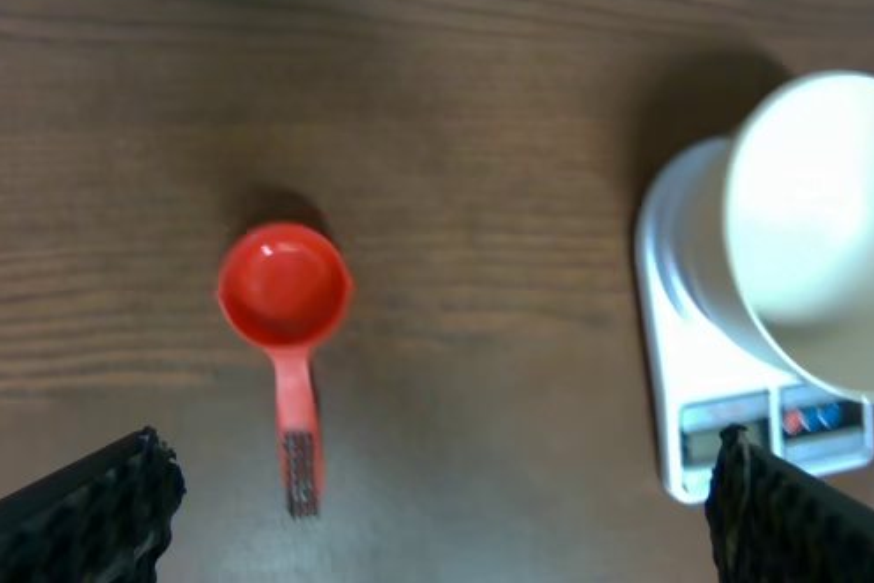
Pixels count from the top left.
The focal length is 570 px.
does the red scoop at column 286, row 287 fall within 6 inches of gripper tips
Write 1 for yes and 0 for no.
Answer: 0
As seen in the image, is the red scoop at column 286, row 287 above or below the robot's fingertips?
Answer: above
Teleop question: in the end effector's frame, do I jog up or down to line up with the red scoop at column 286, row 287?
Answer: down
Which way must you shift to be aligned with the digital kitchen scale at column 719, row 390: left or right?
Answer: right
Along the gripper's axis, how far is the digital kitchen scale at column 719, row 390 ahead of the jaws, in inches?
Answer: approx. 8.3 inches
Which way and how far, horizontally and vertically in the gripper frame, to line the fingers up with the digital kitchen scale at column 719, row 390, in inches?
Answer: right 6.6 inches, then down 5.8 inches
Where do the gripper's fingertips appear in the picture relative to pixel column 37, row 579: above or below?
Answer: above
